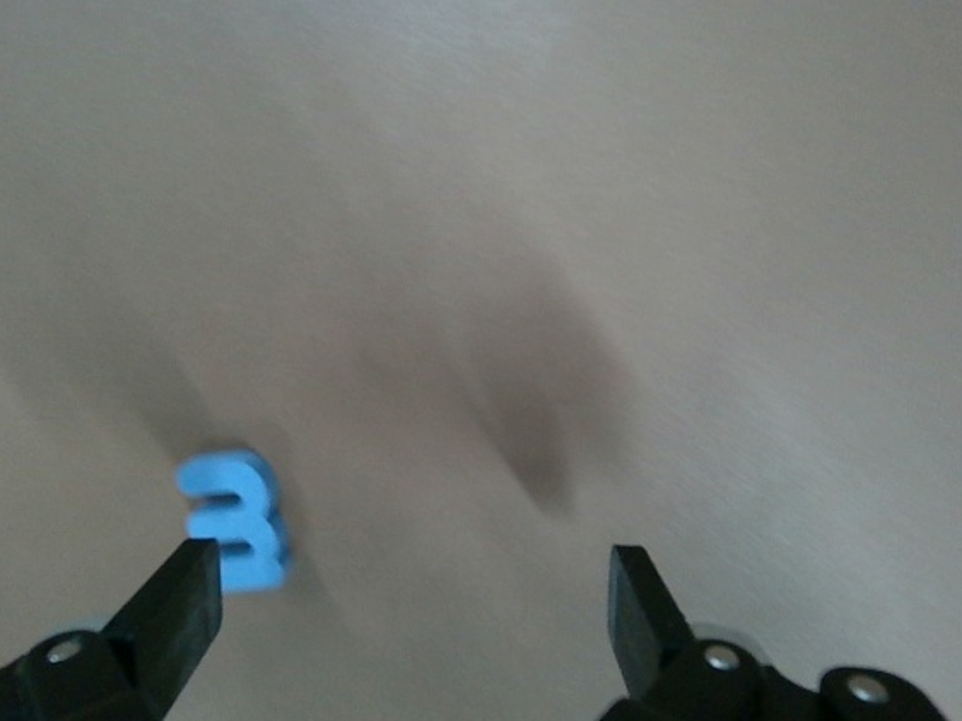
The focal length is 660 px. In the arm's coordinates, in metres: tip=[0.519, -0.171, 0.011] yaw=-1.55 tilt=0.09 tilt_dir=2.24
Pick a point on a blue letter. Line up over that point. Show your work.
Blue letter: pixel (233, 520)
Where the gripper would land: (425, 540)
Offset right in the picture ≈ -0.052 m
Offset up in the picture ≈ 0.008 m
Picture right, in the arm's axes = (cos(yaw), sin(yaw)) = (cos(-1.55), sin(-1.55)) = (0.021, -1.000)
Picture up, in the arm's axes = (-sin(yaw), cos(yaw)) = (1.000, 0.021)
Move = offset right · picture right + offset up · picture up = -0.052 · (0.021, -1.000) + 0.008 · (1.000, 0.021) = (0.007, 0.052) m
Goal = tip + move = (0.519, -0.171) + (0.007, 0.052) = (0.526, -0.119) m
Length of the move = √(0.007² + 0.052²) = 0.052 m
Lined up before moving (within 0.02 m)? 0.052 ≥ 0.02, so no
